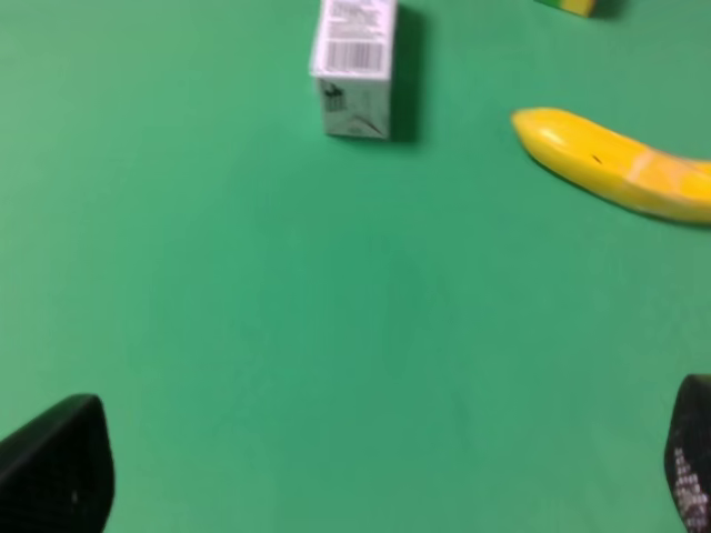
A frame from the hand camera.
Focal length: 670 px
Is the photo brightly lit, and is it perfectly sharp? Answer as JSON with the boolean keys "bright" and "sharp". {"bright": true, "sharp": false}
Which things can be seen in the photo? A small pale box with a barcode, a banana, part of a green and yellow object, and two black gripper fingers are on or above a plain surface.
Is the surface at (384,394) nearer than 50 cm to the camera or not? Yes.
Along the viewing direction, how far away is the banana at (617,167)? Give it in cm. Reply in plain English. 39 cm, roughly.
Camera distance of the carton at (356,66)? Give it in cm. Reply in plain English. It's roughly 37 cm from the lens.
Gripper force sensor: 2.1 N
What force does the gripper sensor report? 2.1 N
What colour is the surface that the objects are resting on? Green
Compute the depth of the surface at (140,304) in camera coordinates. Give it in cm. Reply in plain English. Approximately 38 cm.
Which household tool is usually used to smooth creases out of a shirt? An iron
